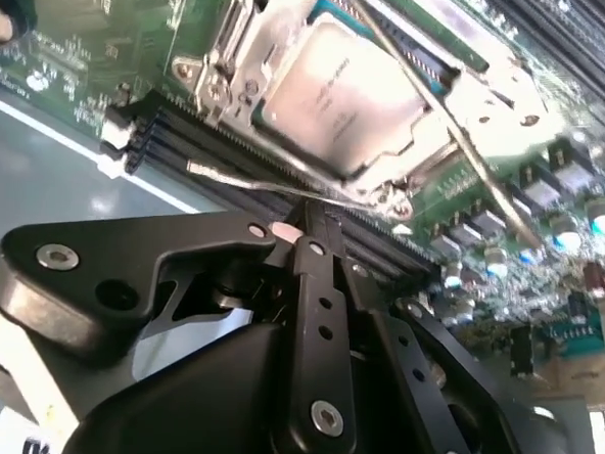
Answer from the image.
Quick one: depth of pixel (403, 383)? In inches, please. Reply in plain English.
Relative to the camera, pixel (403, 383) sits at a depth of 3.0 inches.
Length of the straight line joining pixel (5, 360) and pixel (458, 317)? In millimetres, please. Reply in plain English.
The actual distance between pixel (5, 360) and pixel (458, 317) is close to 182 millimetres.
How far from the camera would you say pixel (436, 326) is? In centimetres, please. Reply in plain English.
Relative to the camera, pixel (436, 326) sits at a depth of 11.4 centimetres.
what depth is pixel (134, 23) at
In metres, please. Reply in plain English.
The camera is separated from pixel (134, 23) by 0.128 metres.
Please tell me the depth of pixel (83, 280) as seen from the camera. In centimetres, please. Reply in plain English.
Measured from the camera, pixel (83, 280) is 6.6 centimetres away.
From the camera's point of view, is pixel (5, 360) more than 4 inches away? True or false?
False.
